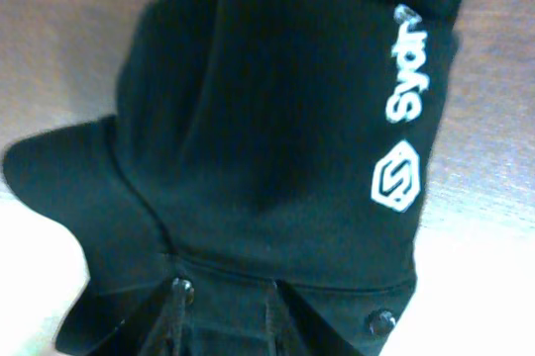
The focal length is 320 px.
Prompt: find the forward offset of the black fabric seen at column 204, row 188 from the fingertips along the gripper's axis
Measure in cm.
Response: 8.5 centimeters along the approach axis.

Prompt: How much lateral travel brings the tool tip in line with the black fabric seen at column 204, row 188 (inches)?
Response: Probably 0.4 inches left.

